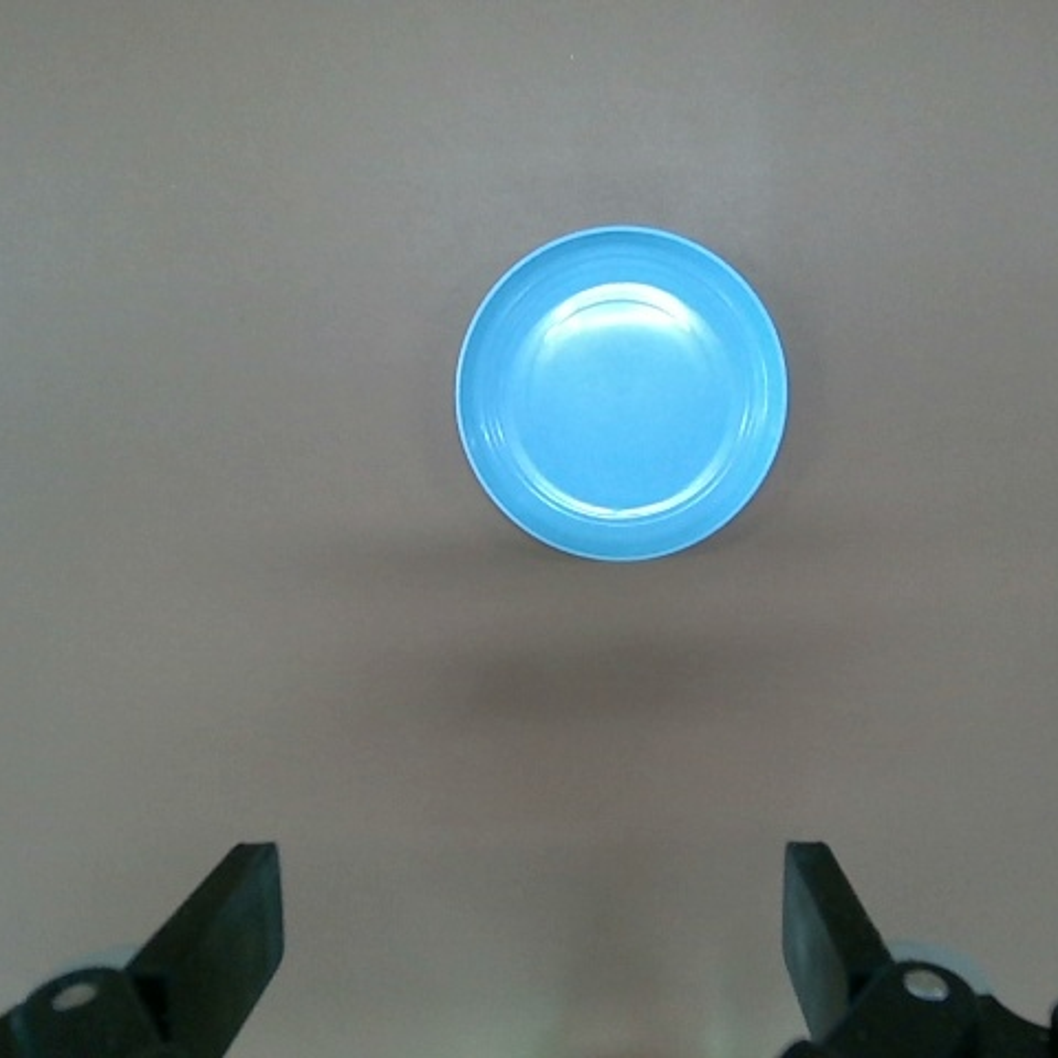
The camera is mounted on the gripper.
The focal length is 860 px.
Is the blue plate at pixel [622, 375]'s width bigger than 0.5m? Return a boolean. False
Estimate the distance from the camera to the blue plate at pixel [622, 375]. 0.525m.
